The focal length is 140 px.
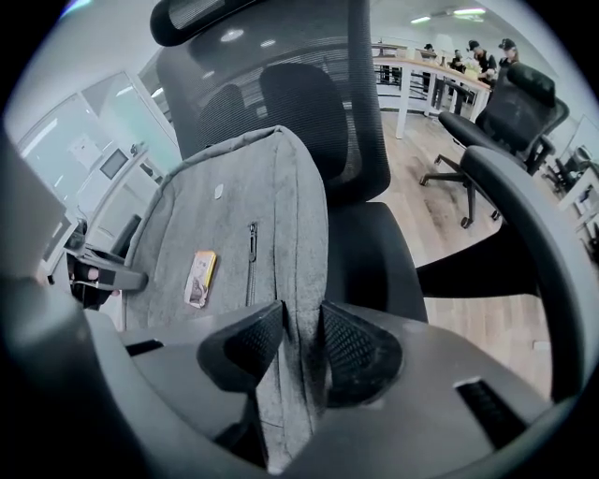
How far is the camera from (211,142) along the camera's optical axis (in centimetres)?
24.9

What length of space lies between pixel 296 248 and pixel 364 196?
28.8cm

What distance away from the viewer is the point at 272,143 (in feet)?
0.529

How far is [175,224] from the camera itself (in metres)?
0.179

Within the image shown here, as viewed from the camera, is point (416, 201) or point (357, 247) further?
point (416, 201)

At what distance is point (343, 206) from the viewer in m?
0.337

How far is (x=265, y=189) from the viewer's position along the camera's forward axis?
15.2 centimetres

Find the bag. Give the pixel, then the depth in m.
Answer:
(234,224), 0.154 m

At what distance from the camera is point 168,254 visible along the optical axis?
0.536ft

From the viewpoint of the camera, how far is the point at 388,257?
0.797 feet

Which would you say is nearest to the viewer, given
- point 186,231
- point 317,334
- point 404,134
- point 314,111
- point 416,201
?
point 317,334

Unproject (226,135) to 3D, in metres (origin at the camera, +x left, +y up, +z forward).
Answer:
(0.154, 0.214, 0.241)

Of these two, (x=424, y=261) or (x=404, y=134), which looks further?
(x=404, y=134)

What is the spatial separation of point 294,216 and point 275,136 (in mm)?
125

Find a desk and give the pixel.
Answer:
[440, 70]

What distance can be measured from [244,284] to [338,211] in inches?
10.65

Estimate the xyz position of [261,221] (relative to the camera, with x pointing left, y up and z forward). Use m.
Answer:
(0.041, 0.016, 0.145)

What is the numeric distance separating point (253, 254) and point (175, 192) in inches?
7.97

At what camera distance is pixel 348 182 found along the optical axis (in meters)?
0.302
